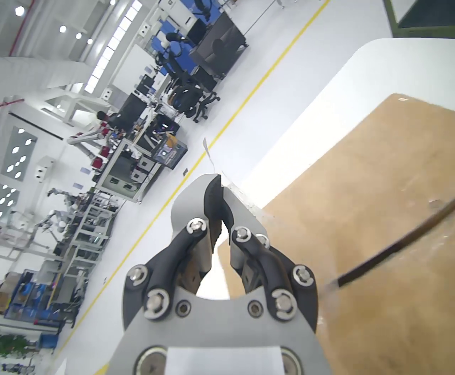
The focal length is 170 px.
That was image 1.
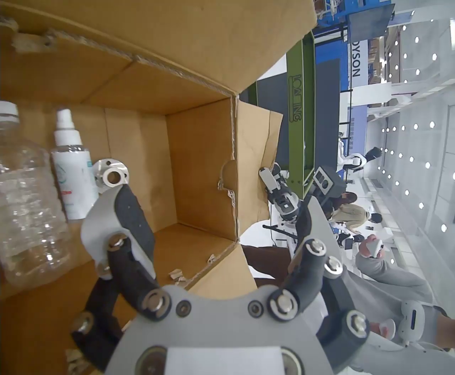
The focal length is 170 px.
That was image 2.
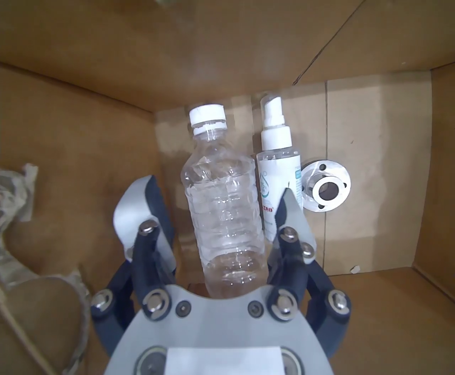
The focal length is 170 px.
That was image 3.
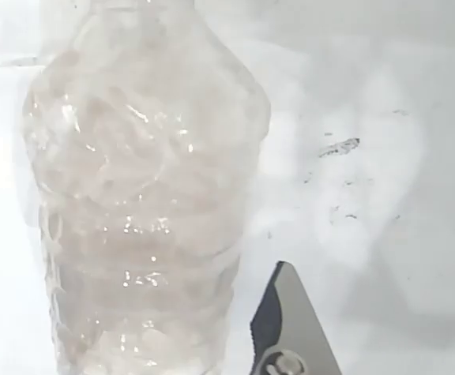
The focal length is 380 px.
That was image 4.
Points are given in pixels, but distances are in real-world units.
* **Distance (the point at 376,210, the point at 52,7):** 0.14 m.
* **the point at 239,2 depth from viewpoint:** 0.13 m.
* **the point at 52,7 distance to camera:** 0.12 m.
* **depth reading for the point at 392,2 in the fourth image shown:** 0.14 m.
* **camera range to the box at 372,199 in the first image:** 0.15 m.
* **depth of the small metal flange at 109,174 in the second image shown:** 0.25 m.
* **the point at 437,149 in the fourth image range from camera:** 0.16 m.
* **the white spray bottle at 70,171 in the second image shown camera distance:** 0.19 m.
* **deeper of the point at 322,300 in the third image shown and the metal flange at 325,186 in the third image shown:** The metal flange at 325,186 in the third image shown.
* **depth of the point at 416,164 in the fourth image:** 0.16 m.
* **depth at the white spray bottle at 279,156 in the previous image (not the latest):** 0.15 m.
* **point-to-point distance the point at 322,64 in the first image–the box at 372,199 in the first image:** 1.85 m.
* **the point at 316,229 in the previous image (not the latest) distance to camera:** 0.20 m.
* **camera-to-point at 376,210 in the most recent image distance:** 0.16 m.
